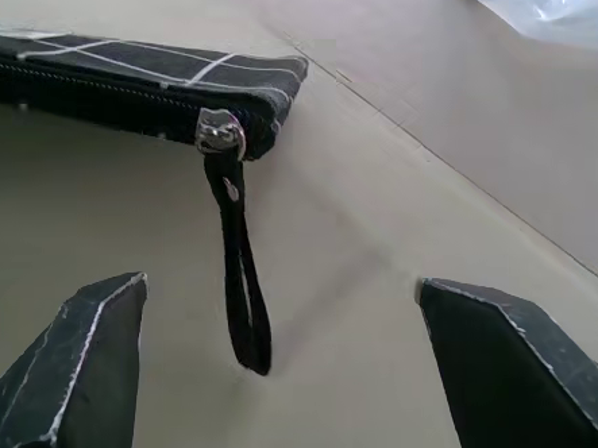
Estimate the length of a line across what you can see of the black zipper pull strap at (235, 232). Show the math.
Actual span ~ 6.3 cm
Endpoints: (215, 111), (260, 373)
Span in pixels = sqrt((260 - 215)**2 + (373 - 111)**2) = 266 px
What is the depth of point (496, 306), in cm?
7.5
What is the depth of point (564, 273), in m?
0.170
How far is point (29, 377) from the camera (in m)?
0.063
